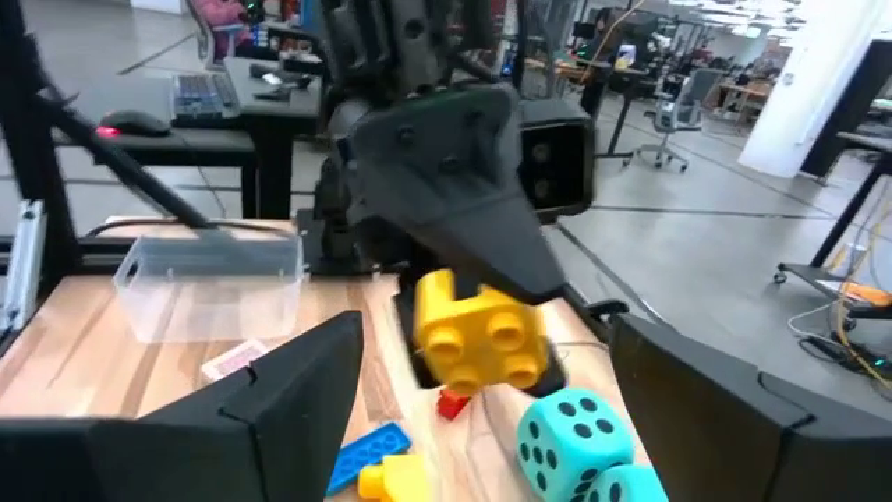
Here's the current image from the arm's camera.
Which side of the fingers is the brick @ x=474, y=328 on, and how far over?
left by 3 millimeters
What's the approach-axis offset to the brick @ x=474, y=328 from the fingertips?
approximately 9 millimeters
